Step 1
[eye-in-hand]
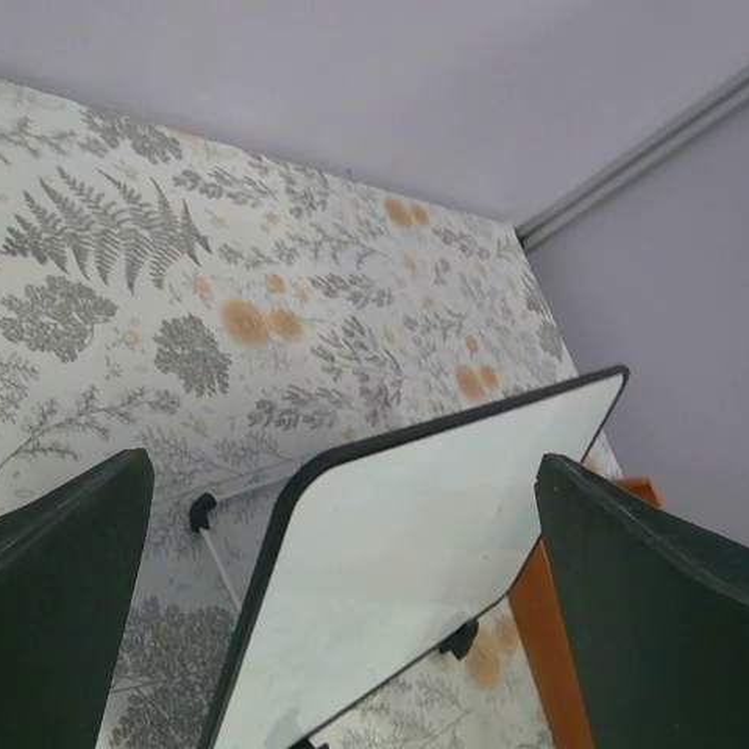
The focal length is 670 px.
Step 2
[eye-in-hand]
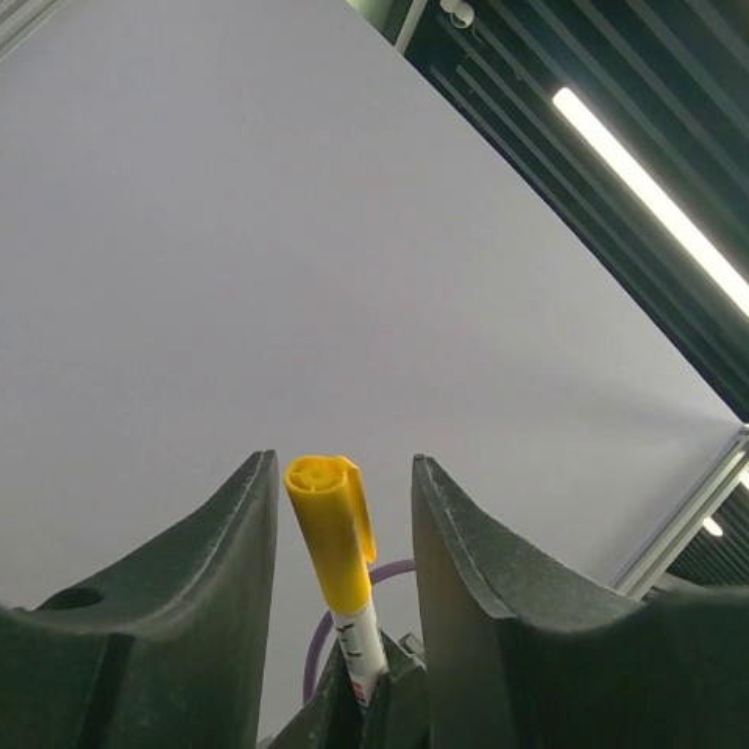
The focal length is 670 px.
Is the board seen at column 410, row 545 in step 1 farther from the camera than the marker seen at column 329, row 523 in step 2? Yep.
